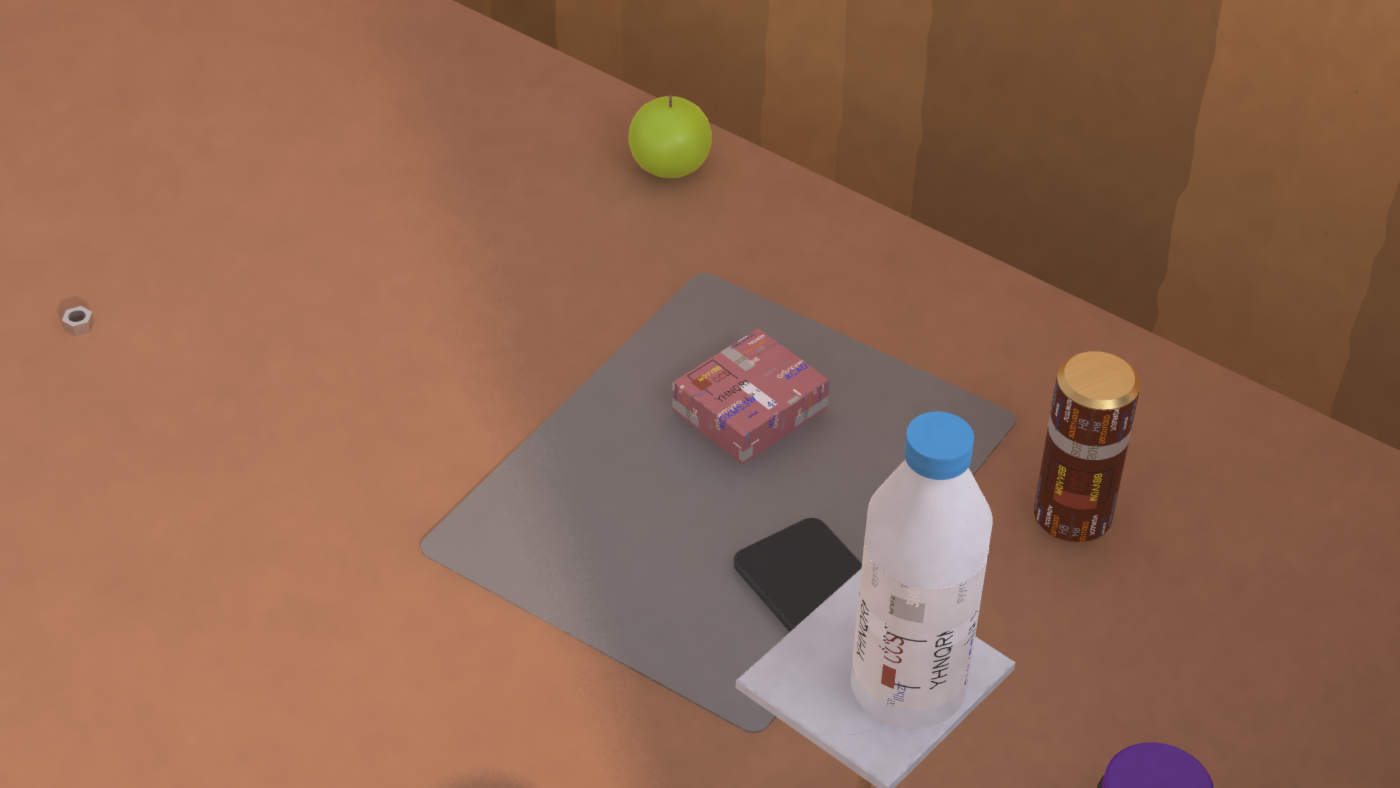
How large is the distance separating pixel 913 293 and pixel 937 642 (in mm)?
671

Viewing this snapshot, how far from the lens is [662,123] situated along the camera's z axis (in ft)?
5.815

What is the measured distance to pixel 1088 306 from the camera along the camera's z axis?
67.50 inches

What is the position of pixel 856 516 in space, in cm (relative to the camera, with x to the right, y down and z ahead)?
(10.6, 8.3, 155.7)

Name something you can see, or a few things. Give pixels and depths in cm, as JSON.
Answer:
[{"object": "bottle", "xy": [922, 579], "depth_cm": 104.9}, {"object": "can", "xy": [1086, 446], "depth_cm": 147.6}]

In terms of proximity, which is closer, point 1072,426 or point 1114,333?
point 1072,426

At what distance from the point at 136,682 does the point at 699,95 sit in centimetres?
88.0

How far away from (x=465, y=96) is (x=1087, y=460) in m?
0.661

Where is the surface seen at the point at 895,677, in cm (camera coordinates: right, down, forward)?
(9.3, 13.6, 110.1)

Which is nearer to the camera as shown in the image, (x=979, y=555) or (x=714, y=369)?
(x=979, y=555)

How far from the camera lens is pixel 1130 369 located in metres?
1.472

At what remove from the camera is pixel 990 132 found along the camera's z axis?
75.40 inches

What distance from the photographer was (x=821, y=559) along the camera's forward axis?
1518 millimetres

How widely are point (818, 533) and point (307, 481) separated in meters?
0.351

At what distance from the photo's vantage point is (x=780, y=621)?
1488 millimetres

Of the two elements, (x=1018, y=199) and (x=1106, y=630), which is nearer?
(x=1106, y=630)

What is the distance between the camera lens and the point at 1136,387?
146.3 cm

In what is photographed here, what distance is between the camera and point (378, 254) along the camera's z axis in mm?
1743
